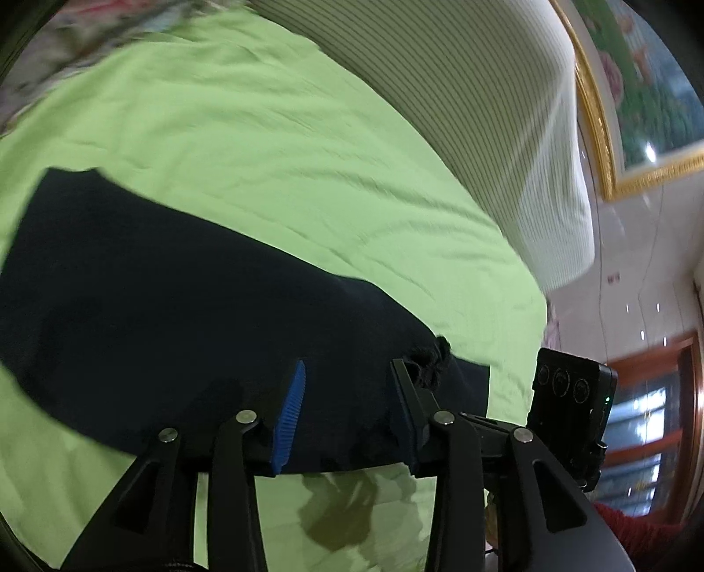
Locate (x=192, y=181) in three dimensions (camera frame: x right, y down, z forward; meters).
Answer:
(-0.131, -0.095, 0.185)

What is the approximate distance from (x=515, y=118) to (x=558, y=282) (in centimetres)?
82.3

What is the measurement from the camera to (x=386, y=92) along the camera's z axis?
0.36 metres

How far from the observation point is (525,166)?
452mm

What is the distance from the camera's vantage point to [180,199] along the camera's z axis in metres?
0.18

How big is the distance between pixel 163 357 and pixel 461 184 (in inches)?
23.76

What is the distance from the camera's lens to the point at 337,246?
28.2cm

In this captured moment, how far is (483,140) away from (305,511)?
618mm

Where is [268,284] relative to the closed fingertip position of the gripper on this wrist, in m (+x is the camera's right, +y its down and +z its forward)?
(-0.058, -0.042, 0.059)

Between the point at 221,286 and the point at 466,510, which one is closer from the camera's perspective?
the point at 466,510

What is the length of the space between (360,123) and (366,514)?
487mm

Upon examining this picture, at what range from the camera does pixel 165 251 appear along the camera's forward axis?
0.15 m

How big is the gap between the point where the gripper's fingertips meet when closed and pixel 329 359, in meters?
0.08

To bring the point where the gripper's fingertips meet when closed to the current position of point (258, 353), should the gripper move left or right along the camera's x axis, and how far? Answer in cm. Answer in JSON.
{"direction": "left", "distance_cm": 6.2}

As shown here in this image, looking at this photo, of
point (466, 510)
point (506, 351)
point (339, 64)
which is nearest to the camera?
point (466, 510)

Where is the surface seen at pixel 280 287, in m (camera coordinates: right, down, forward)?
(-0.050, -0.005, 0.195)

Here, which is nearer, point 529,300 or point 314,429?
point 314,429

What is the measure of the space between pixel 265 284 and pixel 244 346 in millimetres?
47

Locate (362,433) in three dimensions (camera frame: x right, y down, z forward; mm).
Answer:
(12, 121, 214)

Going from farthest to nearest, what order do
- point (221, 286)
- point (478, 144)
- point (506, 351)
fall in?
point (506, 351)
point (478, 144)
point (221, 286)

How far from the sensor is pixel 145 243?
0.452 feet

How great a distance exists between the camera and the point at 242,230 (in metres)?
0.21

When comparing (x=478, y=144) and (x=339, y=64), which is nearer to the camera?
(x=339, y=64)

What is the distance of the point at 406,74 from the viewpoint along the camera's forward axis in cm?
32.5

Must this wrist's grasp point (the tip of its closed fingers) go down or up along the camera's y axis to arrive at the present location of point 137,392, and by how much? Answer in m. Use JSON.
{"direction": "down", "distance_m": 0.027}

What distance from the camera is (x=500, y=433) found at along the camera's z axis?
6.8 centimetres

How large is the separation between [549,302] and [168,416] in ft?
6.70
